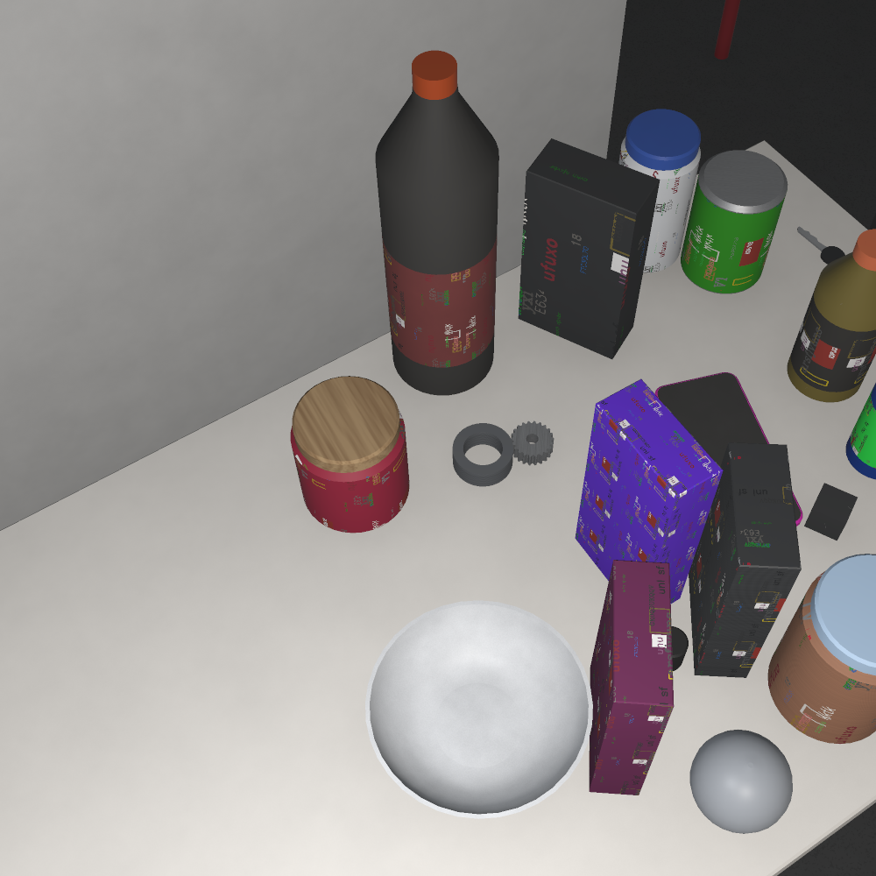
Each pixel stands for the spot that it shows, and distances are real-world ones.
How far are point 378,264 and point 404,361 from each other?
1.316ft

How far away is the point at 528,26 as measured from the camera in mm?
1228

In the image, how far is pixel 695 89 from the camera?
91.63 inches

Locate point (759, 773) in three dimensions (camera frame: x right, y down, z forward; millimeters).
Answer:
(207, 215, 765)

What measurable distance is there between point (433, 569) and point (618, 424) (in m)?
0.224

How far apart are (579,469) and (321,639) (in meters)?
0.251

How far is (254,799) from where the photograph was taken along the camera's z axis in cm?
82.9

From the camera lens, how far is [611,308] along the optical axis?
0.980m

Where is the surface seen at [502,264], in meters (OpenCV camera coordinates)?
(0.082, -0.220, 1.515)

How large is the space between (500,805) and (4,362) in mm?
667

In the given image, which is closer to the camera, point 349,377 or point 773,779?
point 773,779

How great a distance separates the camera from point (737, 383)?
3.298 ft

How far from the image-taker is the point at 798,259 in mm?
1090

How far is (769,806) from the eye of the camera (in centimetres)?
76.4

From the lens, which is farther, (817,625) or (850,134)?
(850,134)

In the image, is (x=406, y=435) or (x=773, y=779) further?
(x=406, y=435)

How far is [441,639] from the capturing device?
86.8cm

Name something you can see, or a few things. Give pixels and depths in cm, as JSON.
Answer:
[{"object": "jar", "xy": [675, 166], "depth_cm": 97.4}, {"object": "box", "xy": [631, 676], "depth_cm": 69.1}]
